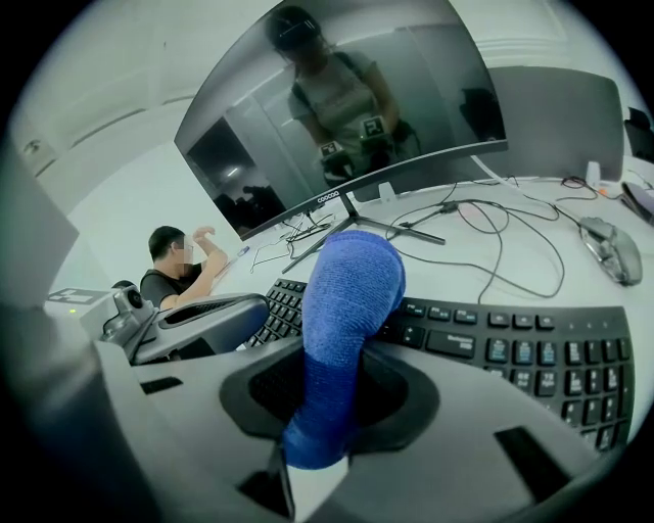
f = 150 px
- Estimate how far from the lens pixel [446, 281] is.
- 14.8 cm
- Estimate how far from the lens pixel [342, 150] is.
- 20.9 cm
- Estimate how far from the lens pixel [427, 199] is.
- 30.7 cm
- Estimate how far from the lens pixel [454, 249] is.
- 17.3 cm
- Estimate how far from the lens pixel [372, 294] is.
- 8.1 cm
